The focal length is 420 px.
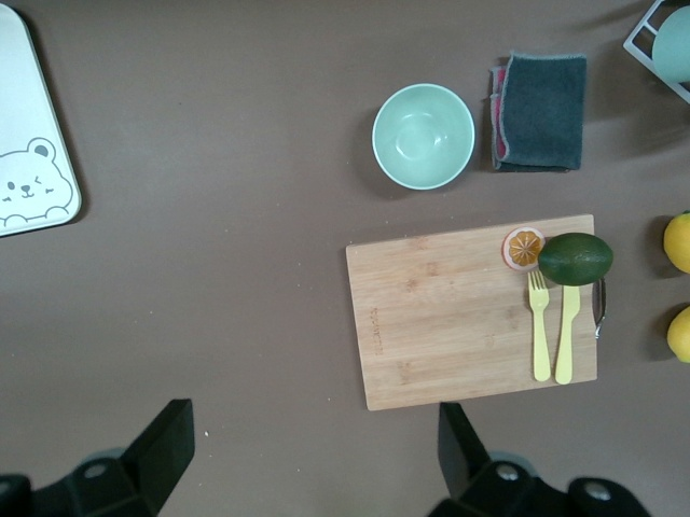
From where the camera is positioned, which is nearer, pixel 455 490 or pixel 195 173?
pixel 455 490

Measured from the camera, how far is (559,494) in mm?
103

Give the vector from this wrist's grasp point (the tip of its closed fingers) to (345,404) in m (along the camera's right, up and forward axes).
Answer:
(0.008, -0.149, 0.439)

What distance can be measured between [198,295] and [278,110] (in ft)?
0.885

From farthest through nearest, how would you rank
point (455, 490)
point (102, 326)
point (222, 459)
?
point (222, 459) > point (102, 326) > point (455, 490)

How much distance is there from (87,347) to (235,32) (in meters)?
0.470

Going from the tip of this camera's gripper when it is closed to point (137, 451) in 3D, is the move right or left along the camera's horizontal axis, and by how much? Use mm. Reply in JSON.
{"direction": "left", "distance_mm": 47}

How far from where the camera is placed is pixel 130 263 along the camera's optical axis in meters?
0.563

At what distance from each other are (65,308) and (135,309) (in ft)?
0.320

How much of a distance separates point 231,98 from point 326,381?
40.3cm

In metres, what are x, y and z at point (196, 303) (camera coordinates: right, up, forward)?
(-0.208, -0.059, 0.574)

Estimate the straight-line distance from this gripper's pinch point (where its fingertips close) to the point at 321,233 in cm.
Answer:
40.7

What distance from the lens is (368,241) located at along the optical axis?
0.561 meters

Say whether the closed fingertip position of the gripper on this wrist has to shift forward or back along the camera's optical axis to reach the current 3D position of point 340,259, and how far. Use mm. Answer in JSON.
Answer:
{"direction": "forward", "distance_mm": 401}

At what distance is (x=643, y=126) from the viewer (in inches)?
21.19

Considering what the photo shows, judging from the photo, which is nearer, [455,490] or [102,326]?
[455,490]

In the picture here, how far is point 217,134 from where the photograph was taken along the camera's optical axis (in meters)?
0.535

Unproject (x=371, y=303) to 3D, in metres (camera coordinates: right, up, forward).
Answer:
(0.032, -0.057, 0.562)

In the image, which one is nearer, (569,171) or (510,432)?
(569,171)

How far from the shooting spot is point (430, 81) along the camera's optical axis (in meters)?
0.527

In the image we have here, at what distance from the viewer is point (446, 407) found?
14.2 cm

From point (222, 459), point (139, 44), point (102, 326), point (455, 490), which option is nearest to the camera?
point (455, 490)

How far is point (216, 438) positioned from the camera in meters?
0.610

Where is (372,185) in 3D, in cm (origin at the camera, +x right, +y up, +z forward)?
(3.3, 9.8, 54.8)

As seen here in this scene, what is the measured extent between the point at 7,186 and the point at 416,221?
1.760 feet

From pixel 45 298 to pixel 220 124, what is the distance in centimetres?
34.3

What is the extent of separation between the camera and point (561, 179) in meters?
0.549
